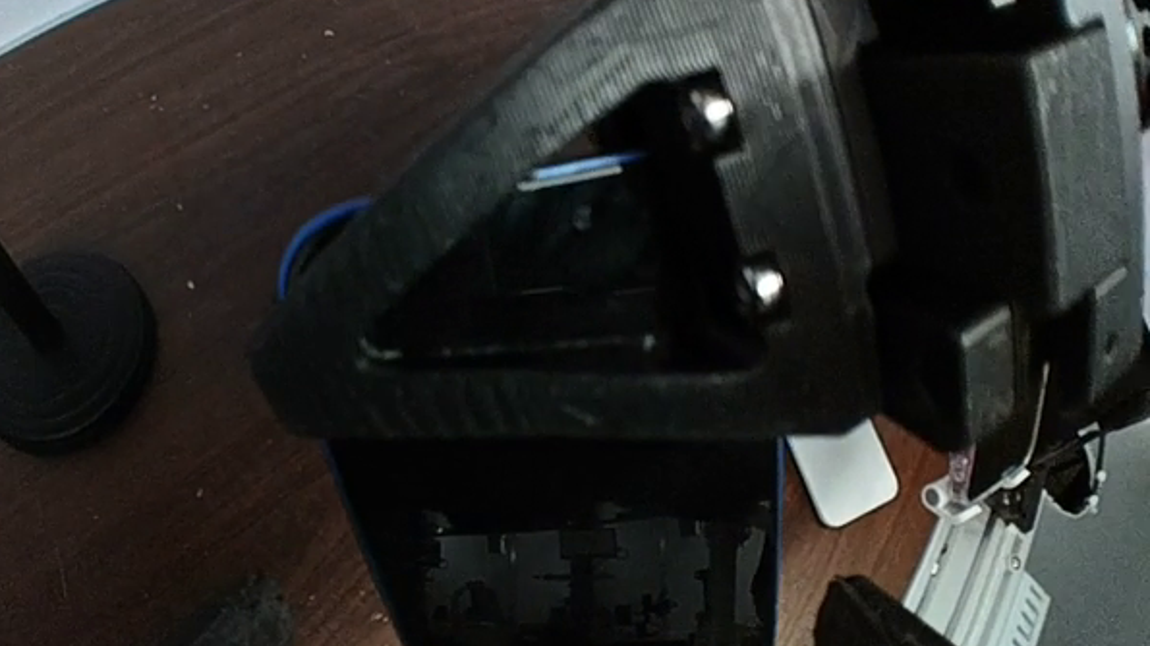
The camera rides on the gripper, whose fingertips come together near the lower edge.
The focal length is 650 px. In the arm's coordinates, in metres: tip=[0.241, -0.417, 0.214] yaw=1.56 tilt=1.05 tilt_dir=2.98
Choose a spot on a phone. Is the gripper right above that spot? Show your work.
Phone: pixel (580, 616)
Where the gripper would land: (531, 629)
Error right in the image ≈ 0.009 m
Error up in the image ≈ 0.002 m
Image right, in the arm's axes = (cos(yaw), sin(yaw)) = (cos(1.56), sin(1.56)) = (0.011, 1.000)
Image up, in the arm's axes = (-sin(yaw), cos(yaw)) = (-1.000, 0.011)
Move = error right * image right + error up * image up = 0.009 * (0.011, 1.000) + 0.002 * (-1.000, 0.011) = (-0.002, 0.009) m
Target = tip + move = (0.241, -0.417) + (-0.002, 0.009) = (0.239, -0.408) m
Length of the move = sqrt((-0.002)^2 + 0.009^2) = 0.009 m
Lined up (within 0.02 m)? 0.009 < 0.02, so yes
